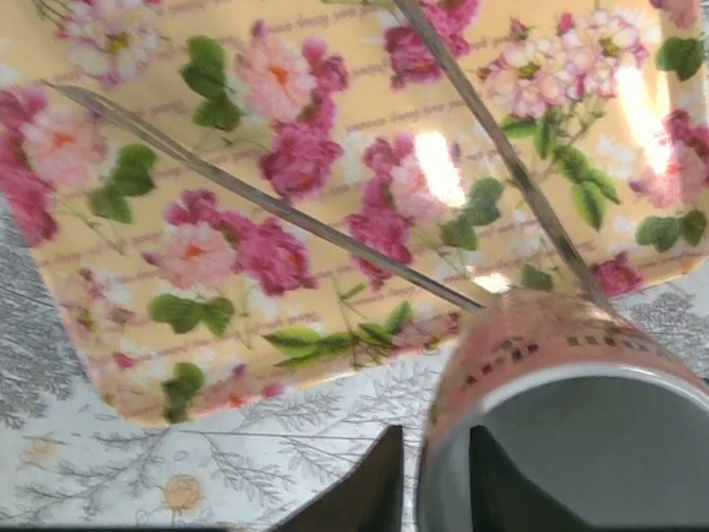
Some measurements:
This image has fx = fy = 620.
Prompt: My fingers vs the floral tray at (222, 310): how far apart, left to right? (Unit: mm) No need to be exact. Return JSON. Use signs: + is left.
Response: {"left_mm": 101}

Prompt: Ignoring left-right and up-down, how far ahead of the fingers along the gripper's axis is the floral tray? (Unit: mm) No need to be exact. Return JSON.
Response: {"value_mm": 115}

